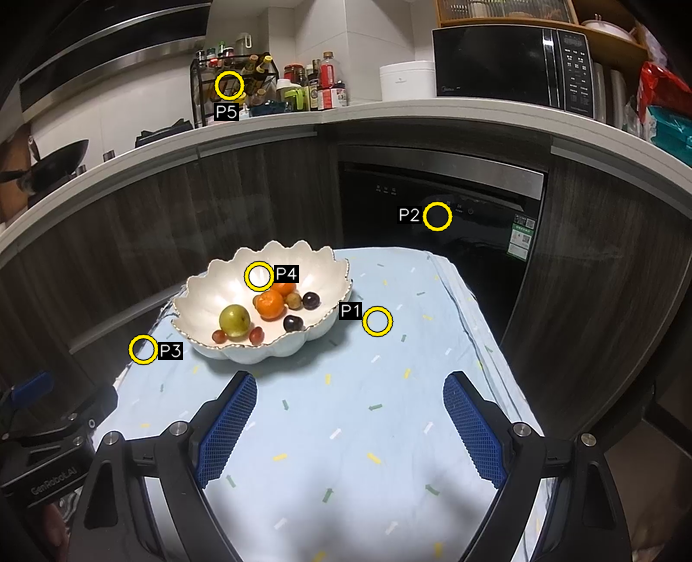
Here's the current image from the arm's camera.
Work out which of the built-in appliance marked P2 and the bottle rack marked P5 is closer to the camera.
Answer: The built-in appliance.
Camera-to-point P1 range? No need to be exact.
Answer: 396 mm.
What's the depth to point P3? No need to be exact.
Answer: 348 mm.
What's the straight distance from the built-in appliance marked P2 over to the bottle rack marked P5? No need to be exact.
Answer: 975 mm.
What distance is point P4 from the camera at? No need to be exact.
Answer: 485 mm.
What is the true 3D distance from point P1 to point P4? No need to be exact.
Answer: 243 mm.
